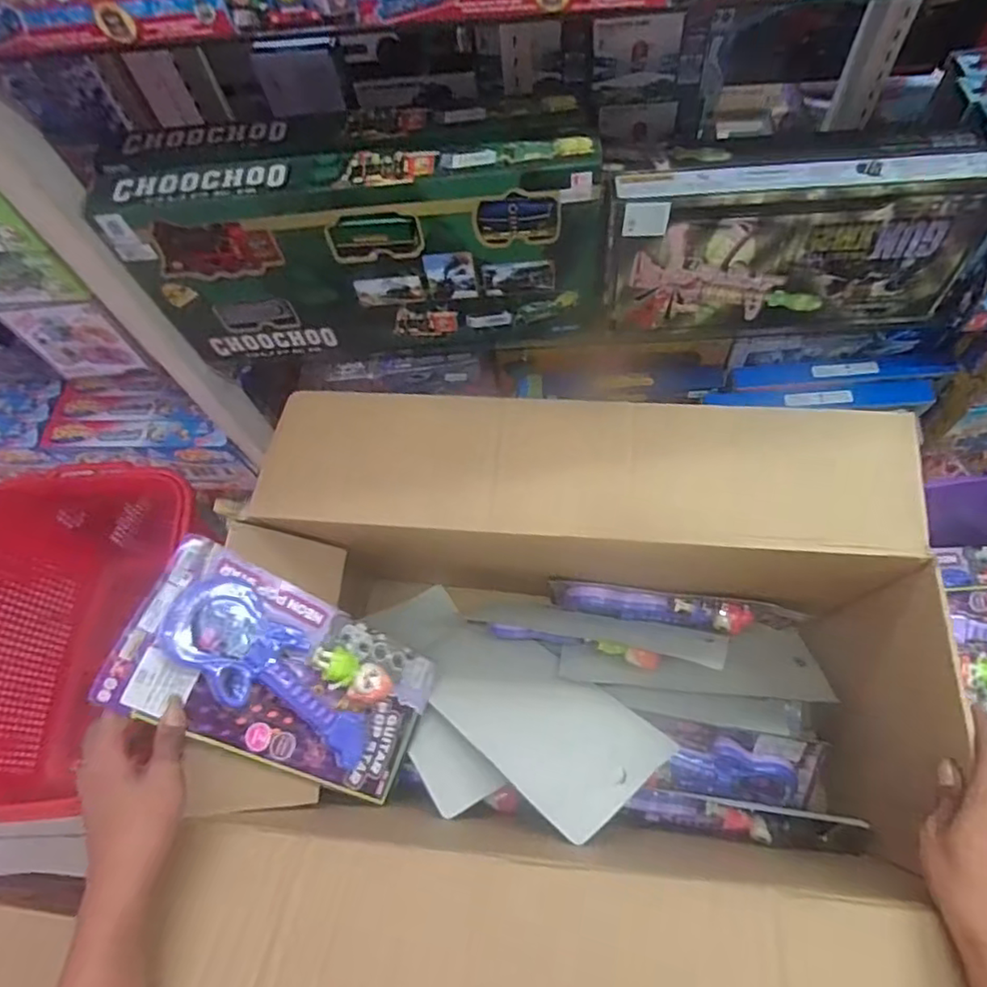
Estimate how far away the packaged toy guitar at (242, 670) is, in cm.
59.7
